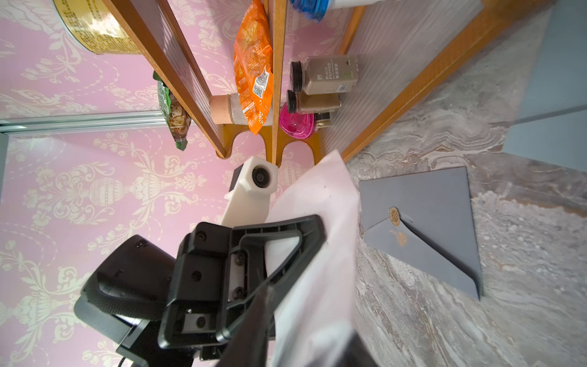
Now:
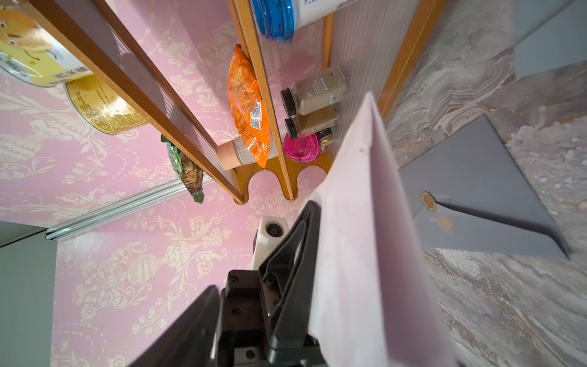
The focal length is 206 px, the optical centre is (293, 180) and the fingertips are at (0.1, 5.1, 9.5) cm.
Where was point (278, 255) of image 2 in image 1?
[255, 237]
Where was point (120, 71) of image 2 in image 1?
out of view
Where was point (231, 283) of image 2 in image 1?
[198, 240]
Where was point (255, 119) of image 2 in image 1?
[259, 87]
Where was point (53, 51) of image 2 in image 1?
out of view
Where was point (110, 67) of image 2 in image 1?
out of view
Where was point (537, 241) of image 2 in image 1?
[463, 279]
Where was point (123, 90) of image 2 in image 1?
[120, 14]
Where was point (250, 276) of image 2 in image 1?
[219, 236]
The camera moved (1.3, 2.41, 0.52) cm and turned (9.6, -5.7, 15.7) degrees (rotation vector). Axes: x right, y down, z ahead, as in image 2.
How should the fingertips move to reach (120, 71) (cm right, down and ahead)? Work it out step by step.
Same point in image 1: out of view, so can't triangulate
Depth by eye ~ 20.1 cm
Right of the camera ~ -16.9 cm
Down from the camera ~ -9.9 cm
From the fingertips = (right, down, depth) - fingertips = (-16.9, -9.9, 20.1) - (0.1, 5.1, 9.5) = (-17.0, -15.0, 10.6) cm
Between the fingers? no
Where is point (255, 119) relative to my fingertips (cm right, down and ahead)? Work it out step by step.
Same point in image 1: (259, 87)
Lens distortion: small
Corrected for the turn = (259, 87) rotated by (-9.6, 5.7, -15.7) degrees = (263, 136)
Shift in y = 136 - 119 = 17 px
Pixels from centre = 136 - 180 = -44 px
Depth = (focal length * move down - pixels from centre * move ahead) / shift = (206 * 2.41 - (-44) * 0.52) / 17 = (496.46 - (-22.88)) / 17 = 519.34 / 17 = 30.5 cm
Right of the camera ~ -5.7 cm
Down from the camera ~ -8.3 cm
From the fingertips = (right, down, depth) - fingertips = (-5.7, -8.3, 30.5) - (0.1, 5.1, 9.5) = (-5.8, -13.4, 21.0) cm
Between the fingers? no
